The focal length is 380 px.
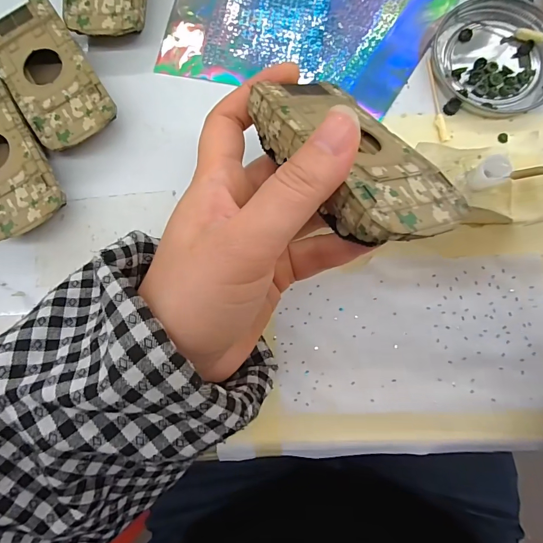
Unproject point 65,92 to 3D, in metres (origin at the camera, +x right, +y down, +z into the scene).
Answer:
(-0.124, -0.108, 0.216)

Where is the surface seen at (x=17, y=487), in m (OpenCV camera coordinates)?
(-0.101, 0.085, 0.147)

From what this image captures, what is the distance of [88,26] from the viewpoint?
227mm

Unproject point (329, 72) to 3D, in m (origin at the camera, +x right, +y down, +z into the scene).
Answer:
(0.037, -0.129, 0.241)

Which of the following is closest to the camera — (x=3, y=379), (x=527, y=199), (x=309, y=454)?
(x=3, y=379)

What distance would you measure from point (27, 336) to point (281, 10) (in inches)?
9.86

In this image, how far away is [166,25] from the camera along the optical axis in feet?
0.814

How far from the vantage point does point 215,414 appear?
131mm

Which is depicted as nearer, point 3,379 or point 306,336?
point 3,379

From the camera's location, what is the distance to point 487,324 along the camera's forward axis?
226 millimetres

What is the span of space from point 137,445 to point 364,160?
5.19 inches

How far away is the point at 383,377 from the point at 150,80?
237mm

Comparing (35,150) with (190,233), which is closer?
(190,233)

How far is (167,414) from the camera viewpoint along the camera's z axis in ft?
0.429

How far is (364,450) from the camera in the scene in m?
0.220

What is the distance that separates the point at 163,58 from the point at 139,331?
0.675 feet

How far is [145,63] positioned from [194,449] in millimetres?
236

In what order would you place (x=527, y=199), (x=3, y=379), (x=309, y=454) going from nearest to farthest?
(x=3, y=379) < (x=527, y=199) < (x=309, y=454)

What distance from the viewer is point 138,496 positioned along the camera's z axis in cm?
19.3

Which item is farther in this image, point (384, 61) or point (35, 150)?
point (384, 61)

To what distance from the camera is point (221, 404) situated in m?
0.131

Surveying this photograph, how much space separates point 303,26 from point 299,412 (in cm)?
24.6

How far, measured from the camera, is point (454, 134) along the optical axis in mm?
239
